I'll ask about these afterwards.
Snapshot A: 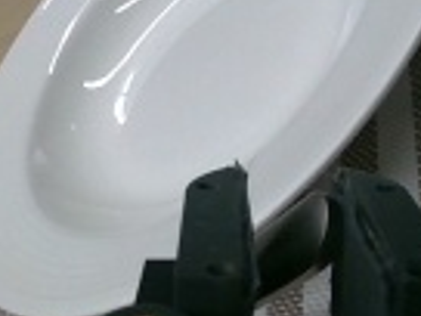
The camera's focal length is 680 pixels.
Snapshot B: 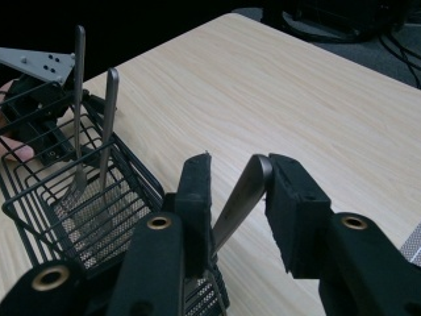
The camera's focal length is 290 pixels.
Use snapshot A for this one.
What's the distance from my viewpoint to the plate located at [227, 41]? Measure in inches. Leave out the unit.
10.1
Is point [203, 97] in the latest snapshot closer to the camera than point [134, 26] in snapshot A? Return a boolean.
False
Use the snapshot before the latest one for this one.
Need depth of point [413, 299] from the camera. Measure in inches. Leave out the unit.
2.9
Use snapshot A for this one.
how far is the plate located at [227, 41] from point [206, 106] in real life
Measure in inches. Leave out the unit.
1.2
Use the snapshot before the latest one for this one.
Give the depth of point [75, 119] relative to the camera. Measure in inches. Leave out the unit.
11.0
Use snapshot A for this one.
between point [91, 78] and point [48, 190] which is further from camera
point [91, 78]
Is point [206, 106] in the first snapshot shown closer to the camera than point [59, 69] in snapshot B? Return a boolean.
True
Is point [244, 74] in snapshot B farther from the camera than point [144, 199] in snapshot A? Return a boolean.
True
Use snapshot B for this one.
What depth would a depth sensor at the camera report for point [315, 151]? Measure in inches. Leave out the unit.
13.7
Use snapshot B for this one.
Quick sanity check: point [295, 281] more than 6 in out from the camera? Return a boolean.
True
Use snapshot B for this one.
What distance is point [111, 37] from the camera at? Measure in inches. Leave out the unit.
41.4
